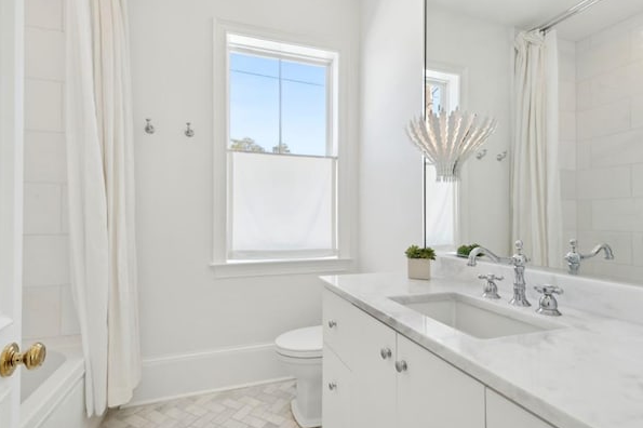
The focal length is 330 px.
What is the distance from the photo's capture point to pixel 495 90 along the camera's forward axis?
4.62 feet

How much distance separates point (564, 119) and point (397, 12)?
4.52 feet

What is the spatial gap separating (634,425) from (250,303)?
2.10 metres

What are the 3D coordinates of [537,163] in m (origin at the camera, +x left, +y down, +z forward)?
(-0.79, -0.18, 1.24)

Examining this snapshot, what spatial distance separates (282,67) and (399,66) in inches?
36.2

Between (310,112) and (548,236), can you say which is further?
(310,112)

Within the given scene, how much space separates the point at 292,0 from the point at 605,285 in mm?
2485

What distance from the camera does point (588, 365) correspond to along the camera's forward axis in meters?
0.62

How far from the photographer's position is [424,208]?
180 cm

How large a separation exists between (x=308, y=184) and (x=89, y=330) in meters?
1.59

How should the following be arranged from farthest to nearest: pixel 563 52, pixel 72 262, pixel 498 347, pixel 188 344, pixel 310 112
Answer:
pixel 310 112 > pixel 188 344 > pixel 72 262 > pixel 563 52 > pixel 498 347

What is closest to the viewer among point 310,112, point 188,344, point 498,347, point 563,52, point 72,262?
point 498,347

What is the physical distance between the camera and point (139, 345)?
6.61 feet

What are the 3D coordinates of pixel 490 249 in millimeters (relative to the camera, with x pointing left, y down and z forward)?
(-709, 149, 1419)

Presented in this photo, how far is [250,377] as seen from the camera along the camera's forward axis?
7.42ft

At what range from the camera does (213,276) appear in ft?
7.28

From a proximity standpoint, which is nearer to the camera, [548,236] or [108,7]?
[548,236]

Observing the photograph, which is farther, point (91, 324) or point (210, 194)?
point (210, 194)

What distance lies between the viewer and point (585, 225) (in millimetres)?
1075

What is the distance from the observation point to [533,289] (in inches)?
44.8

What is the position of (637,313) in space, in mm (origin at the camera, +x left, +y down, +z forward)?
(-818, 260, 878)

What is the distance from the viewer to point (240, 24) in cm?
229

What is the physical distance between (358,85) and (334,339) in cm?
194
